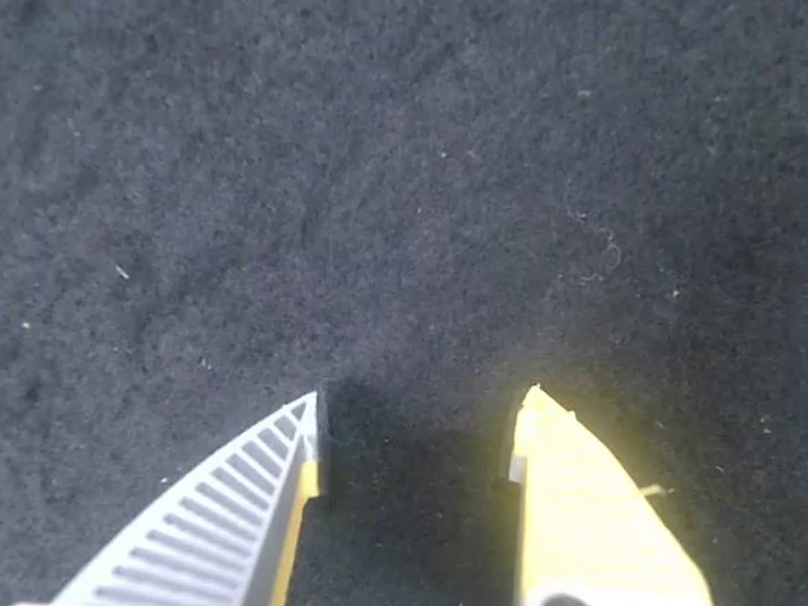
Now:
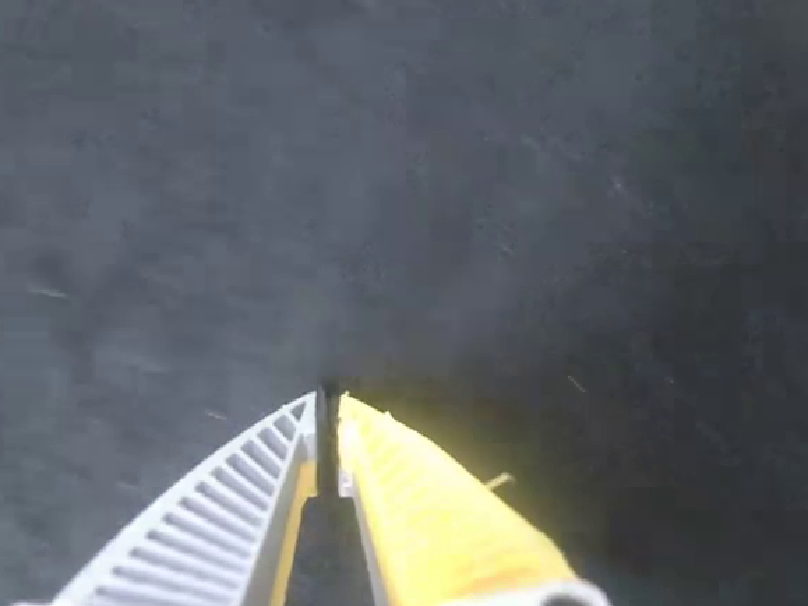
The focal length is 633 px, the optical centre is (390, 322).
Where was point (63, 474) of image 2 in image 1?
[92, 452]
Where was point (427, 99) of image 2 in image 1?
[523, 166]
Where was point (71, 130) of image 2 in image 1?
[180, 121]
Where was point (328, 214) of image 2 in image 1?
[409, 252]
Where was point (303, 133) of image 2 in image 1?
[402, 172]
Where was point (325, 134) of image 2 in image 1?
[422, 178]
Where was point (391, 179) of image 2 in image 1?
[474, 231]
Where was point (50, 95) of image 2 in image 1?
[166, 83]
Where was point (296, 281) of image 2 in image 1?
[365, 308]
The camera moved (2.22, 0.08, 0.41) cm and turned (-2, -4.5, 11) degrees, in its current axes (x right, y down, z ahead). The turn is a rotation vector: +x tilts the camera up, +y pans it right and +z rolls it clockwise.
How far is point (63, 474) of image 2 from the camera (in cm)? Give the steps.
In image 1: (92, 452)
Lens distortion: small
With the camera's turn undone = (92, 452) rotated by (2, 4.5, -11) degrees = (179, 473)
Disparity in x = 179 - 63 = 116 px
Pixels from centre = 179 - 390 = -211 px
Depth = (focal length * move right - pixels from centre * move ahead) / disparity = (633 * 2.22 - (-211) * 0.41) / 116 = (1405.26 - (-86.51)) / 116 = 1491.77 / 116 = 12.9 cm
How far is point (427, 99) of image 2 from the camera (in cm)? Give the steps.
In image 1: (523, 166)
Lens distortion: small
With the camera's turn undone = (523, 166) rotated by (2, 4.5, -11) degrees = (542, 111)
Disparity in x = 542 - 427 = 115 px
Pixels from centre = 542 - 390 = 152 px
Depth = (focal length * move right - pixels from centre * move ahead) / disparity = (633 * 2.22 - 152 * 0.41) / 115 = (1405.26 - 62.32) / 115 = 1342.94 / 115 = 11.7 cm
